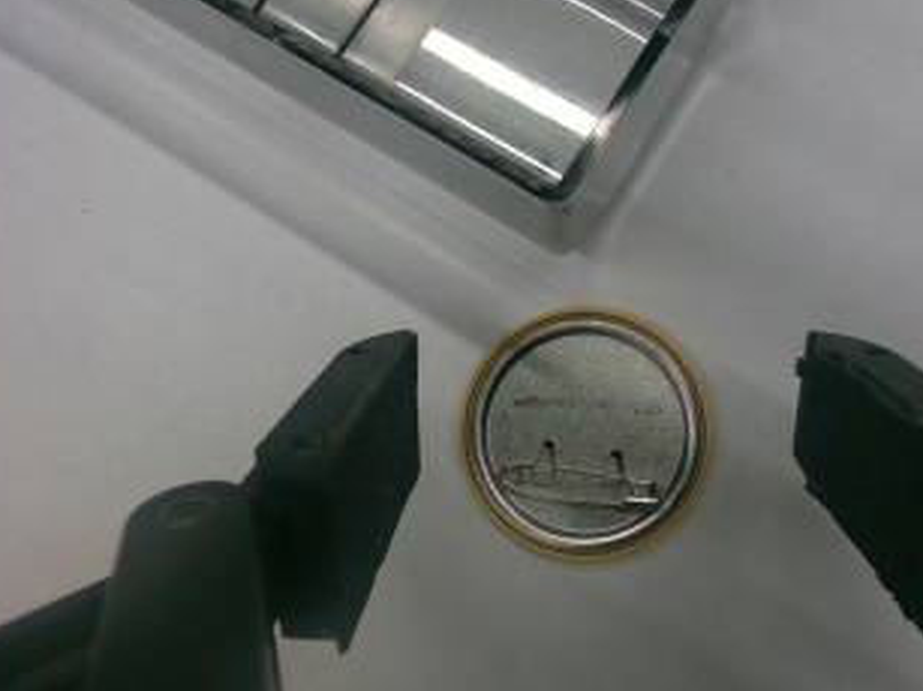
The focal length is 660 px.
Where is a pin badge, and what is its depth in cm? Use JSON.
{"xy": [587, 428], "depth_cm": 11.8}
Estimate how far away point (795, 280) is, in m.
0.120
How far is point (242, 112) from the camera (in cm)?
12.8
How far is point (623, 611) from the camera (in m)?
0.115
